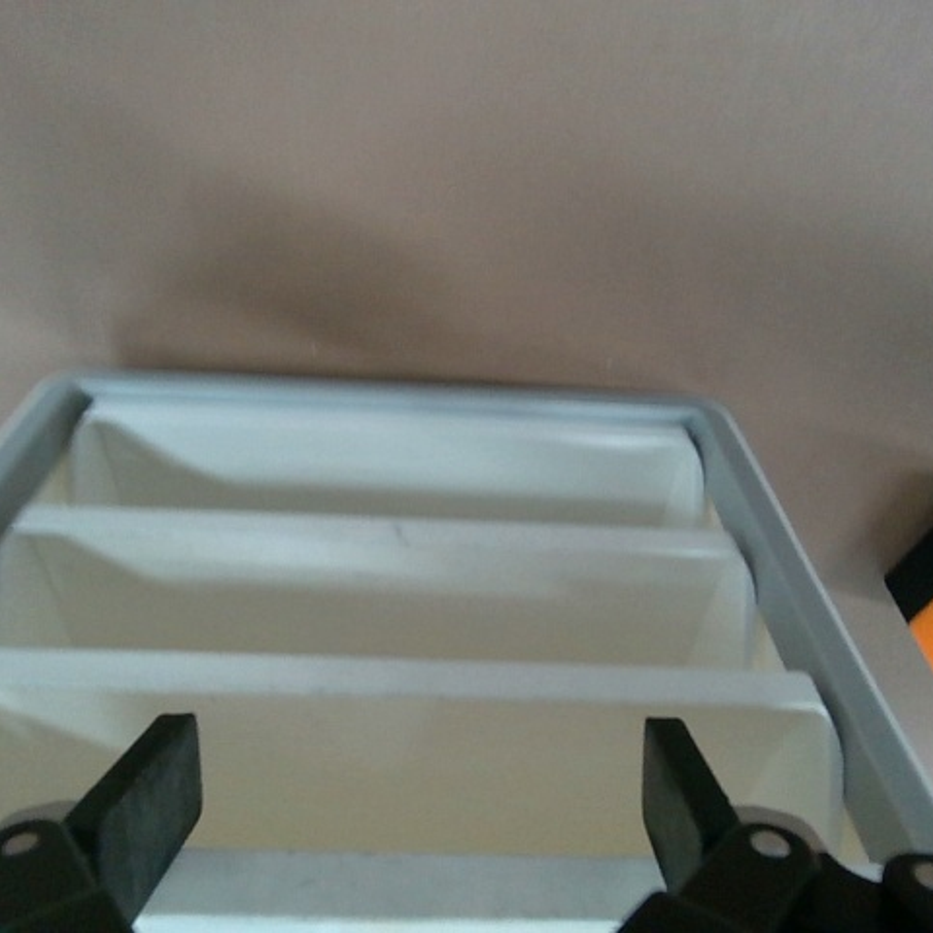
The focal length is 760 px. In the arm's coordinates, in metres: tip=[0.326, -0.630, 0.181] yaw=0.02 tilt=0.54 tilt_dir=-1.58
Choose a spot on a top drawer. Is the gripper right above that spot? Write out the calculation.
Top drawer: at (407, 885)
Going straight down, the gripper lands at: (452, 357)
Error right in the picture: about -0.004 m
Error up in the picture: about -0.023 m
Picture right, in the arm's axes = (cos(yaw), sin(yaw)) = (cos(0.02), sin(0.02)) = (1.000, 0.020)
Picture up, in the arm's axes = (-sin(yaw), cos(yaw)) = (-0.020, 1.000)
Move = error right * picture right + error up * picture up = -0.004 * (1.000, 0.020) + (-0.023) * (-0.020, 1.000) = (-0.004, -0.023) m
Target = tip + move = (0.326, -0.630) + (-0.004, -0.023) = (0.322, -0.653) m
Distance to move = sqrt((-0.004)^2 + (-0.023)^2) = 0.023 m
Lined up (within 0.02 m)? 0.023 >= 0.02, so no
